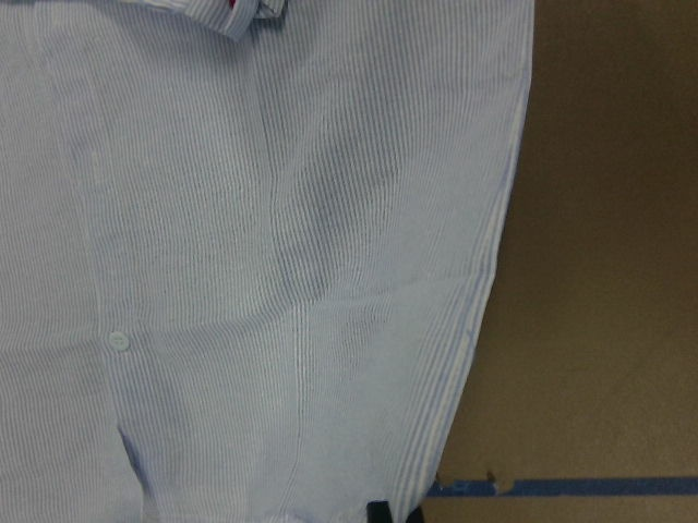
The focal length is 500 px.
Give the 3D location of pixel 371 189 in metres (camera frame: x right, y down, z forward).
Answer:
(0.011, -0.037, 0.259)

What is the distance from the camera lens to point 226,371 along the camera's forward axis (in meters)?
0.296

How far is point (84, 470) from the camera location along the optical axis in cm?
32.6

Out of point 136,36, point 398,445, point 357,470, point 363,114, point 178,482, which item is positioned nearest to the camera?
point 398,445

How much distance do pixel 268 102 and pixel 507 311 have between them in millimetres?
167

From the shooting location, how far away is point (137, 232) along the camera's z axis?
29.9 cm

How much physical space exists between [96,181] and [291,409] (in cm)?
17.9

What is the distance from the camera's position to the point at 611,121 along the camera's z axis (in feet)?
0.765

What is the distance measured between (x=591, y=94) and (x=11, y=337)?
378 mm

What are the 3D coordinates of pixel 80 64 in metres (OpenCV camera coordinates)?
(-0.160, -0.116, 0.298)

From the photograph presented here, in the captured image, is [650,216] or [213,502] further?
[213,502]

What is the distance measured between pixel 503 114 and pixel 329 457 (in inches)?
6.96

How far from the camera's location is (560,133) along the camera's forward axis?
0.239m

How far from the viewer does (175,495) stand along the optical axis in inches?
12.24

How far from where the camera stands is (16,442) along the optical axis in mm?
332

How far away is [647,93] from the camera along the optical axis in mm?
228

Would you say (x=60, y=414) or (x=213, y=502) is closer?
(x=213, y=502)

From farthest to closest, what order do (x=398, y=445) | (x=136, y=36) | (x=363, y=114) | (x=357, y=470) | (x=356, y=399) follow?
(x=136, y=36) > (x=363, y=114) > (x=356, y=399) > (x=357, y=470) > (x=398, y=445)

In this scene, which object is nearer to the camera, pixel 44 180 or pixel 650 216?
pixel 650 216

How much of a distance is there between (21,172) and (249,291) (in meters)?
0.174

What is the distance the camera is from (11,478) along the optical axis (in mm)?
332

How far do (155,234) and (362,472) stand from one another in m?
0.187

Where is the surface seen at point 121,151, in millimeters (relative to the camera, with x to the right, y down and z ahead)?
(-135, -64, 297)
